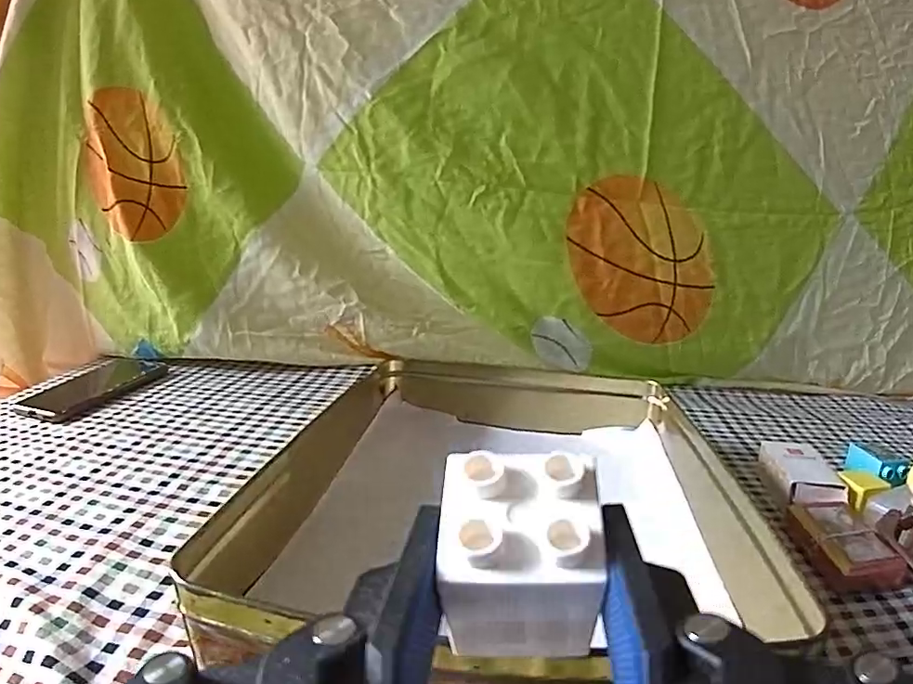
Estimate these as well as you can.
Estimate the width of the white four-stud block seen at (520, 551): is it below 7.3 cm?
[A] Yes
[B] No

[A]

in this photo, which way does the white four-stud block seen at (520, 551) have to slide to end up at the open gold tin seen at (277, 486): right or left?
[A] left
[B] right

[A]

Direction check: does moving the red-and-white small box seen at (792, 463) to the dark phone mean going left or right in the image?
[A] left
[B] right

[A]

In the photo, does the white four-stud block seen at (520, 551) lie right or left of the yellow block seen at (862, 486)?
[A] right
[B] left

[B]

